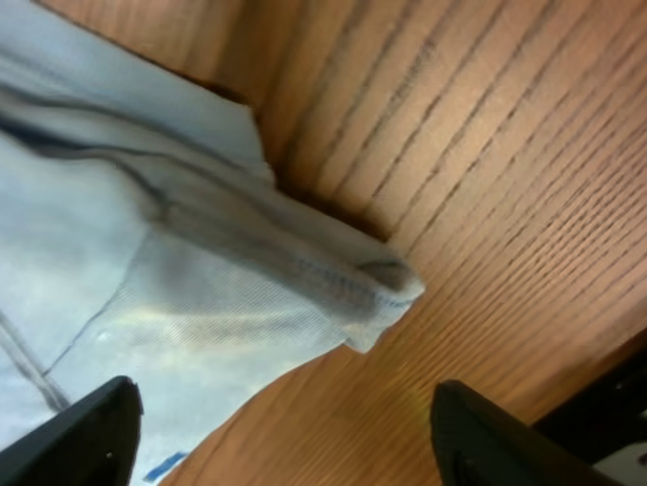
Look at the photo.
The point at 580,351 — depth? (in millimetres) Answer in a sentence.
The z-distance from the camera to the point at 580,351 is 188 millimeters.

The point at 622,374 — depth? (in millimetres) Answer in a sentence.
The z-distance from the camera to the point at 622,374 is 195 millimeters.

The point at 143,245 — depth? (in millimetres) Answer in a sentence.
The z-distance from the camera to the point at 143,245 is 127 millimeters.

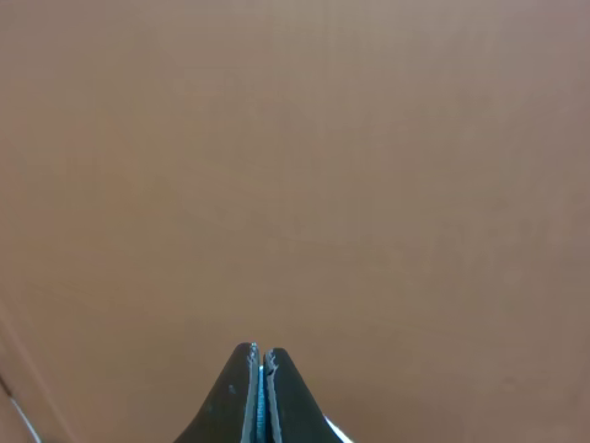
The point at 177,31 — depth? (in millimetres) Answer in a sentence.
The z-distance from the camera to the point at 177,31 is 357 millimeters.

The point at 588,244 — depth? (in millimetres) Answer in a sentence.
The z-distance from the camera to the point at 588,244 is 470 millimeters.

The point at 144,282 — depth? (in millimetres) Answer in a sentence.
The z-distance from the camera to the point at 144,282 is 495 millimeters.

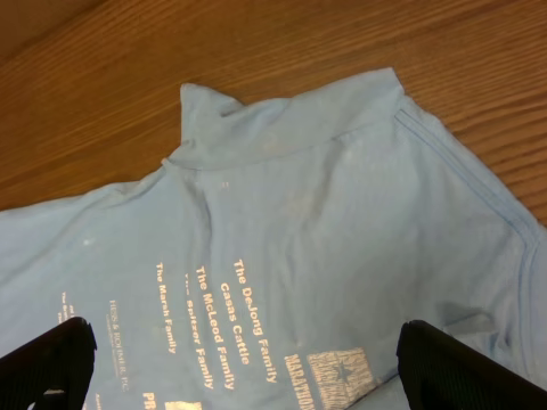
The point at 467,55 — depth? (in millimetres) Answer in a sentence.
The z-distance from the camera to the point at 467,55 is 312 millimeters.

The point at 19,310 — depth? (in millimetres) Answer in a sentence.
The z-distance from the camera to the point at 19,310 is 398 millimeters.

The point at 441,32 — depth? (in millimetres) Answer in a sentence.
The z-distance from the camera to the point at 441,32 is 318 millimeters.

